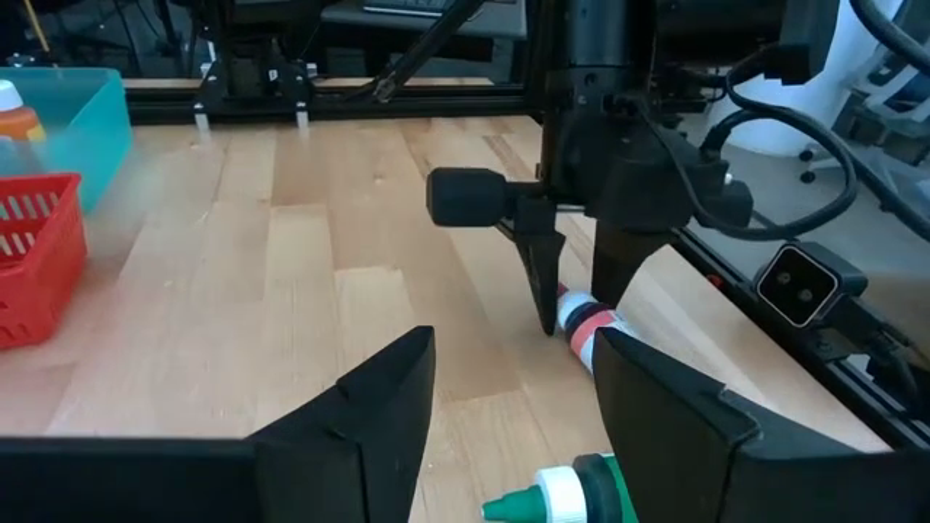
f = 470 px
Say the depth of the red basket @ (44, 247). -> Around 24.7 centimetres.
Distance of the green squeeze bottle from the lens? -> Around 19.1 centimetres.
Please say if the red basket is on the left or right of the tool. -> Left.
Follow the gripper's pointing line: does it get within 4.6 centimetres of the green squeeze bottle? Write 1 for yes and 0 for no. -> 0
